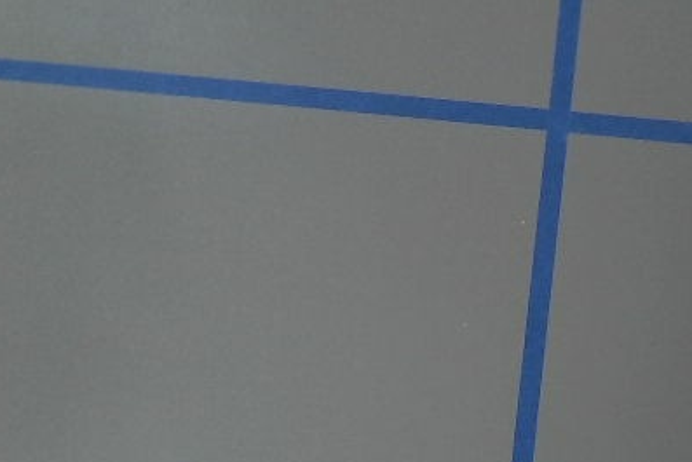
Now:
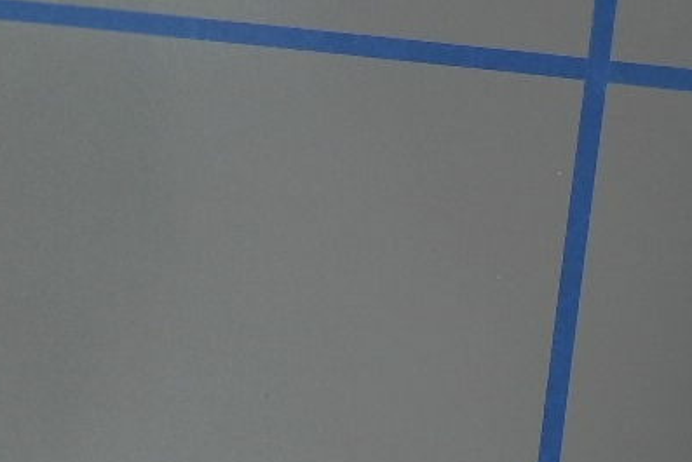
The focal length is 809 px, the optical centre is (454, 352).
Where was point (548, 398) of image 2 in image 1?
[516, 442]
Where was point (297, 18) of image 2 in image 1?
[264, 73]
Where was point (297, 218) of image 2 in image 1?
[267, 269]
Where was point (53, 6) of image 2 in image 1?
[23, 63]
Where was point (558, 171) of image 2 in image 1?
[523, 220]
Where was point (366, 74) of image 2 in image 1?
[333, 126]
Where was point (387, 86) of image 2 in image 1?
[354, 138]
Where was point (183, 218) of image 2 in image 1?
[155, 271]
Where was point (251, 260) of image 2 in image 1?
[223, 311]
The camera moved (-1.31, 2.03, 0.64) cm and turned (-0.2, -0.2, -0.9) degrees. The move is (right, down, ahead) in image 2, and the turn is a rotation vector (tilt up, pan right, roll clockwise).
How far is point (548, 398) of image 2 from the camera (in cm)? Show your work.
Match in image 1: (516, 442)
Lens distortion: small
With the camera's turn undone = (516, 442) rotated by (0.2, 0.2, 0.9) degrees = (517, 440)
Parallax in y = 440 - 398 = 42 px
Pixels from centre = 440 - 352 = 88 px
Depth = (focal length · move down - pixels from centre · move ahead) / parallax = (809 · 2.03 - 88 · 0.64) / 42 = (1642.27 - 56.32) / 42 = 1585.95 / 42 = 37.8 cm
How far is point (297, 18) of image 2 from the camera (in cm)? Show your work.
Match in image 1: (264, 73)
Lens distortion: small
With the camera's turn undone = (264, 73) rotated by (0.2, 0.2, 0.9) degrees = (271, 67)
Parallax in y = 67 - 18 = 49 px
Pixels from centre = 67 - 352 = -285 px
Depth = (focal length · move down - pixels from centre · move ahead) / parallax = (809 · 2.03 - (-285) · 0.64) / 49 = (1642.27 - (-182.4)) / 49 = 1824.67 / 49 = 37.2 cm
